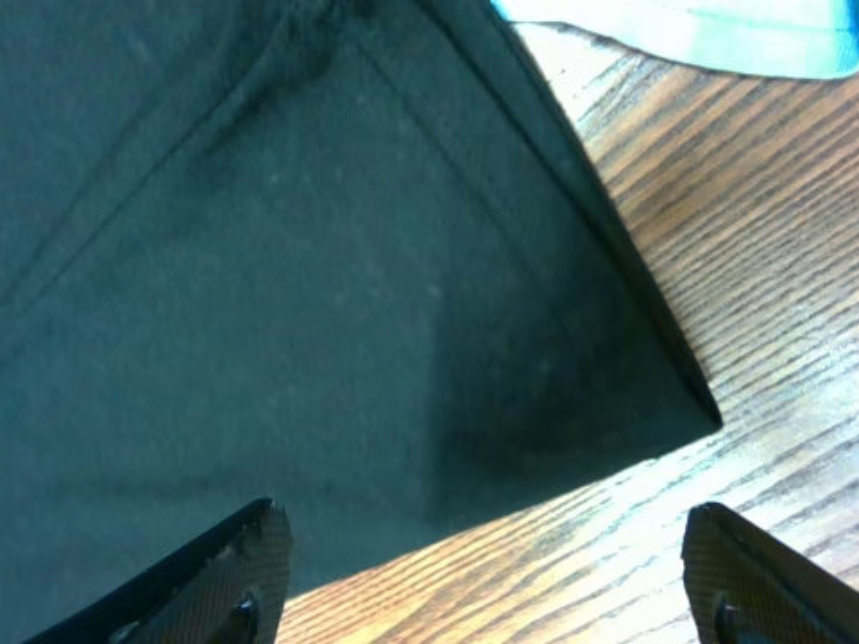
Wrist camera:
**Whether the grey garment @ column 285, row 287 is to the gripper's right.**
no

**How far is the grey garment @ column 285, row 287 from where the picture was taken?**
16.3 cm

**Which direction, up or down in its own view, must the hand go to point right at the grey garment @ column 285, row 287?**
up

